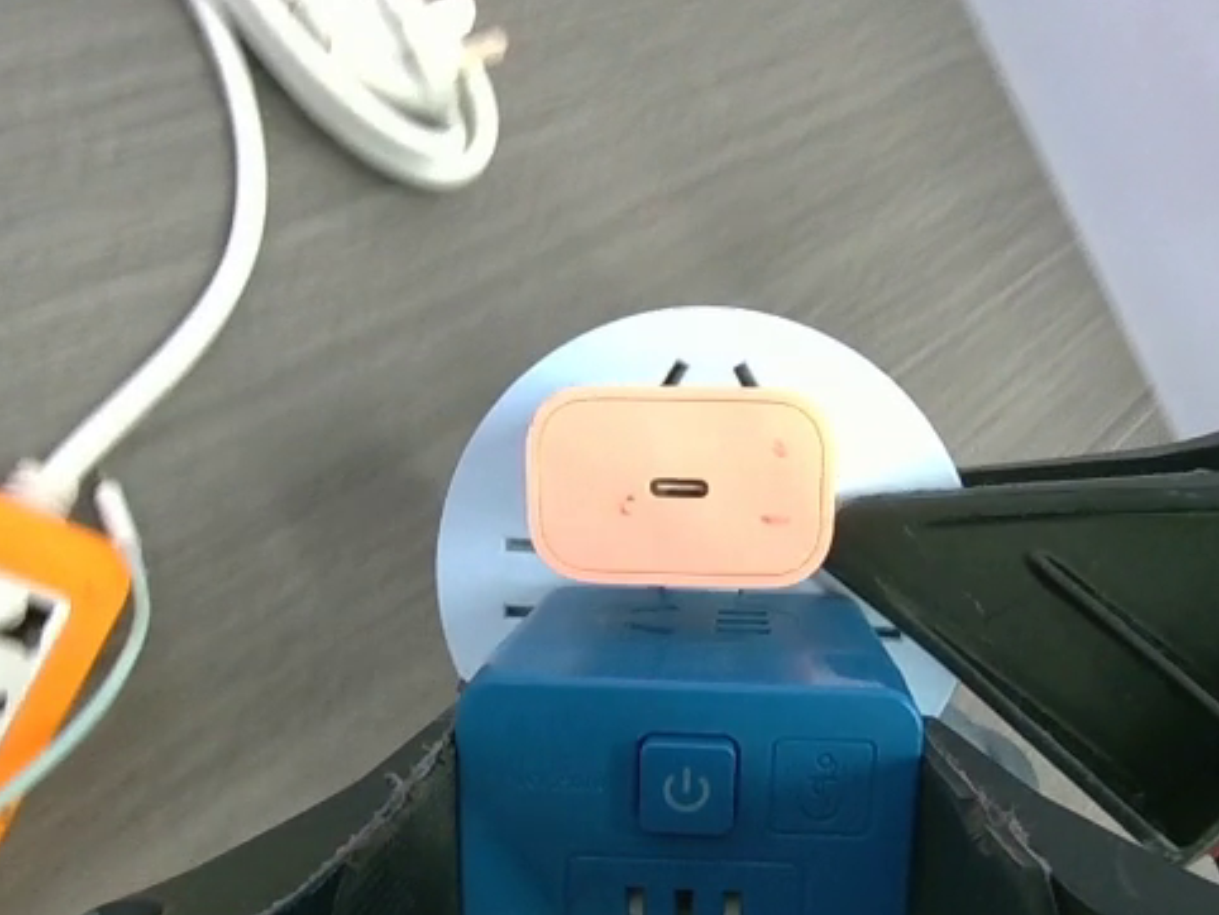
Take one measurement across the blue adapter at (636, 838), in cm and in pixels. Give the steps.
Real size ≈ 5.6 cm
Edge pixels: (462, 832), (910, 848)
Size in pixels = √((910 − 462)² + (848 − 832)²) = 448 px
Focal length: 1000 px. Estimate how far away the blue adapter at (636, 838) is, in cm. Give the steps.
Depth = focal length × real size / size in pixels = 1000 × 5.6 / 448 = 12.5 cm
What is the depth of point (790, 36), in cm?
38.2
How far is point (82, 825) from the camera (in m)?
0.216
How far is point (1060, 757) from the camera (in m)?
0.169
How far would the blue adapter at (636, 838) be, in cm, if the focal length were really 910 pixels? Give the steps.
Depth = focal length × real size / size in pixels = 910 × 5.6 / 448 = 11.4 cm
